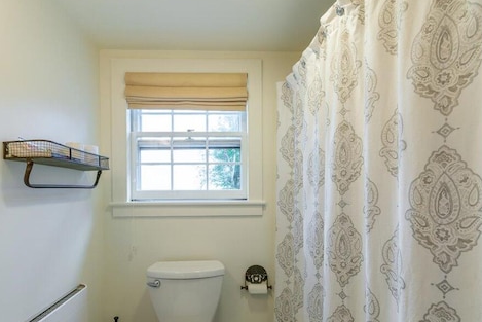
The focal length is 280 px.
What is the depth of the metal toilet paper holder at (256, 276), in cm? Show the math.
Endpoints: (240, 286), (272, 286)
Actual size ≈ 20.9 cm
Size in pixels = 272 - 240 = 32 px
Depth = focal length × actual size / size in pixels = 280 × 20.9 / 32 = 182.9 cm
